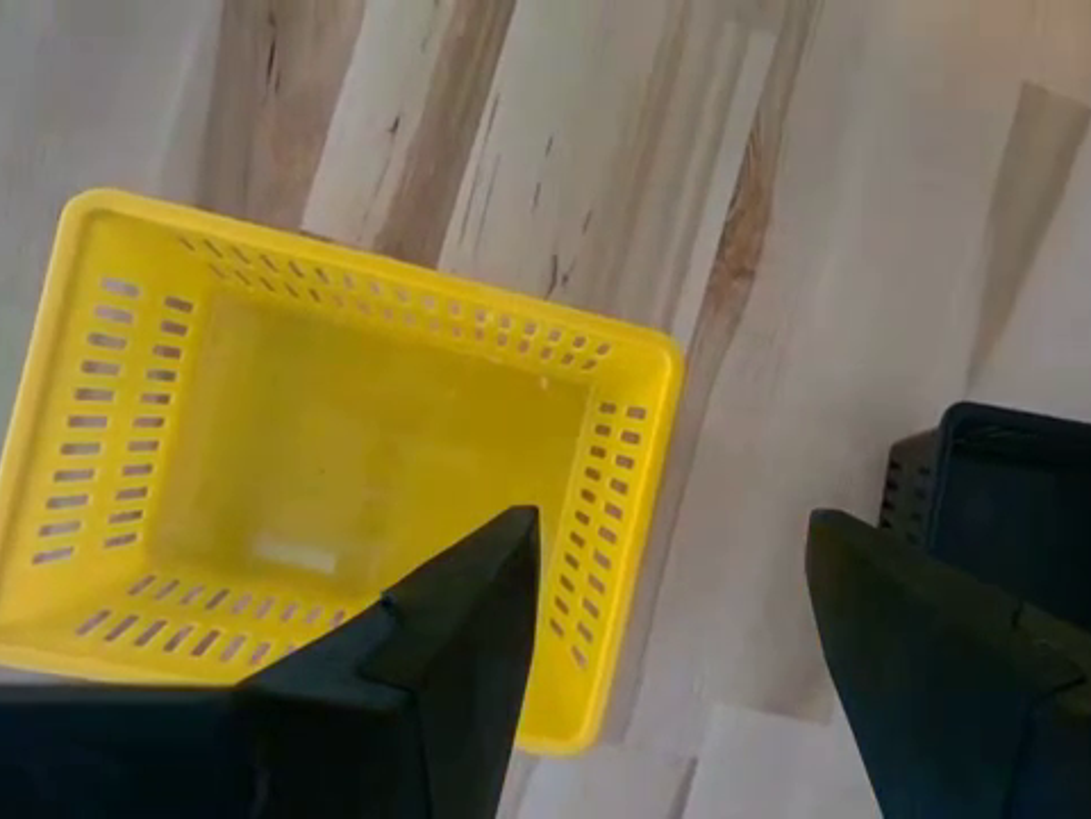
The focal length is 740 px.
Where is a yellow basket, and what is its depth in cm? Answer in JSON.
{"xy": [312, 444], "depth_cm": 23.3}
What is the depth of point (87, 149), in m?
0.22
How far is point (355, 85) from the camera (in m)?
0.23
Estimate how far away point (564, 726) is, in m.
0.20
